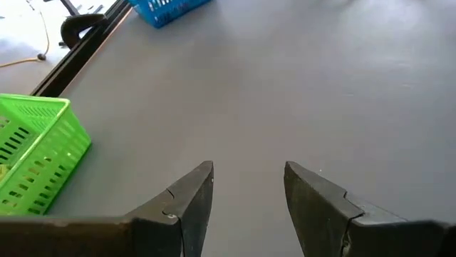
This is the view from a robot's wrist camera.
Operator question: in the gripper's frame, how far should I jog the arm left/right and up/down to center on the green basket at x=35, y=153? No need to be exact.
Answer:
Move 177 millimetres left and 30 millimetres down.
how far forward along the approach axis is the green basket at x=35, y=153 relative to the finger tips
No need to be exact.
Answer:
80 millimetres forward.
